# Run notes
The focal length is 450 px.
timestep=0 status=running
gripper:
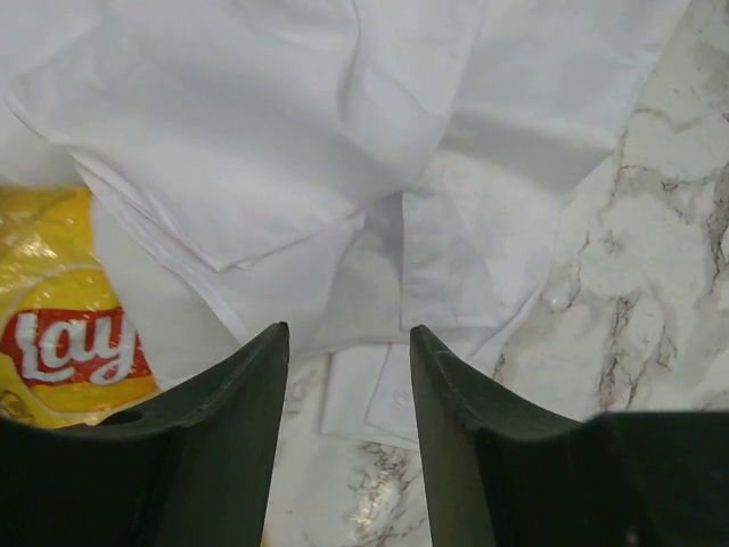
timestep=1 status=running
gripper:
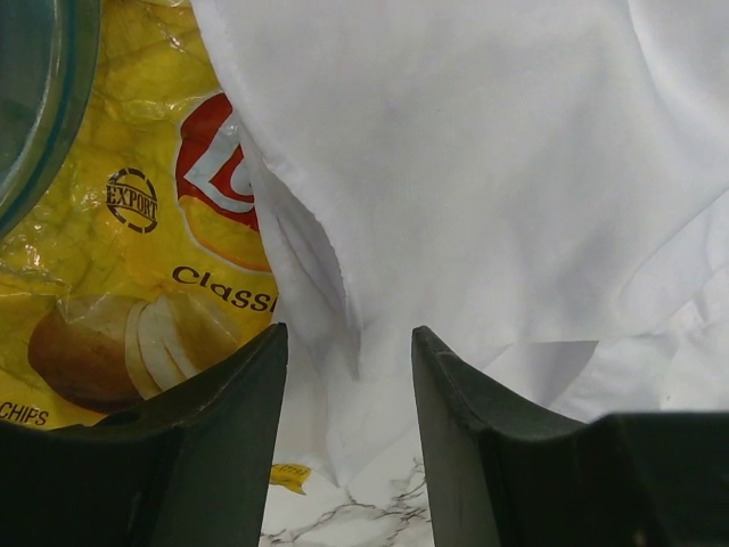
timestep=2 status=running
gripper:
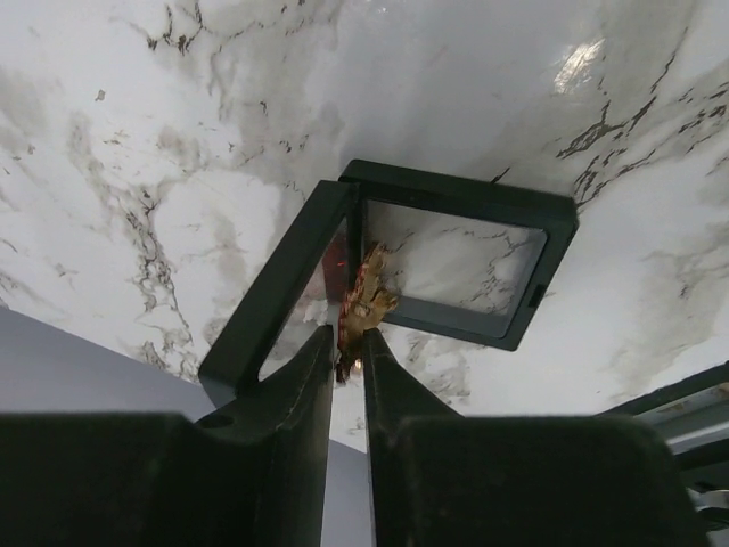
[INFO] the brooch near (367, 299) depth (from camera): 157 millimeters
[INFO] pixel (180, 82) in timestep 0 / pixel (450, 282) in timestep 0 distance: 187 millimeters
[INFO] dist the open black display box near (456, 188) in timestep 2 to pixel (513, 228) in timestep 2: 26 millimeters
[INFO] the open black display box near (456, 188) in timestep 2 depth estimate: 131 millimeters
